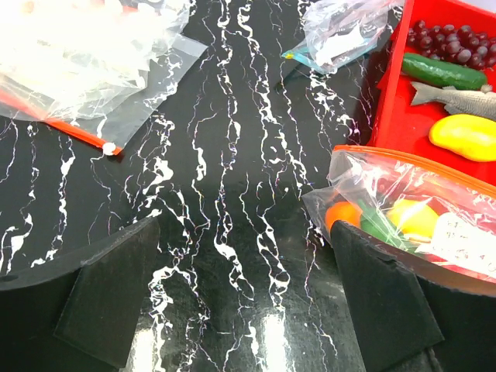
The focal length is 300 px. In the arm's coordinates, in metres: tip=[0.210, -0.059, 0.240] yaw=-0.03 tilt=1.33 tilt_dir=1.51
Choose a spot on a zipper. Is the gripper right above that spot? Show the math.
Zipper: pixel (431, 166)
Spot straight below the gripper: (221, 293)
Error right in the picture: about 0.167 m
Error up in the picture: about 0.083 m
Picture right, in the arm's axes = (cos(yaw), sin(yaw)) = (cos(-0.03), sin(-0.03)) = (1.000, -0.030)
Picture up, in the arm's axes = (-sin(yaw), cos(yaw)) = (0.030, 1.000)
Move = error right * picture right + error up * picture up = 0.167 * (1.000, -0.030) + 0.083 * (0.030, 1.000) = (0.169, 0.078) m
Goal = tip + move = (0.210, -0.059) + (0.169, 0.078) = (0.379, 0.019) m
Distance to move = sqrt(0.169^2 + 0.078^2) = 0.186 m
Lined up (within 0.02 m)? 0.186 >= 0.02, so no
